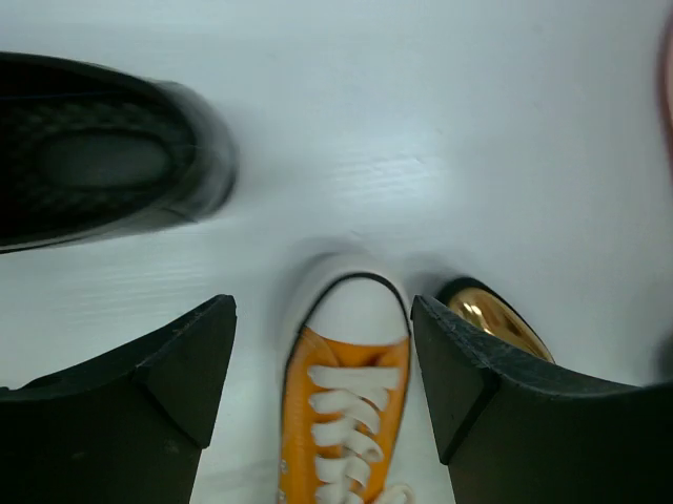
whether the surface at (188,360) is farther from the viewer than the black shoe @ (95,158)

No

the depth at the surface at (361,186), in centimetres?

Its depth is about 26.9 cm.

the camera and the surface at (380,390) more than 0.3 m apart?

No

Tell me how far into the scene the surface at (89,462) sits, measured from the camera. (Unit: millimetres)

Estimated at 63 mm.

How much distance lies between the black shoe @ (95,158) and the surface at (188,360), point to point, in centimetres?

Looks like 15.6 cm.

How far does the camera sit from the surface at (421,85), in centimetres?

The depth is 26.8 cm.

